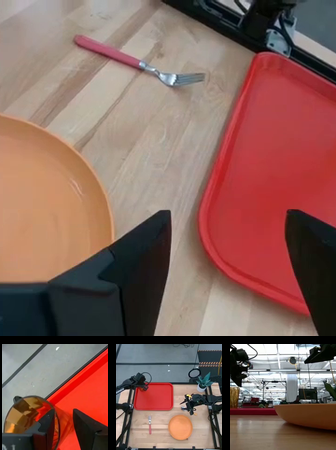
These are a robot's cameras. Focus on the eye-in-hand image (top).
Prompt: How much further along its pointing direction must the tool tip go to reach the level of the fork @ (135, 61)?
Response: Roughly 14.3 inches.

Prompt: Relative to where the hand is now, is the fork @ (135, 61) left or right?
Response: Left.

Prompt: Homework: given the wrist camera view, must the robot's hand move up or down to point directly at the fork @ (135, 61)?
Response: Up.

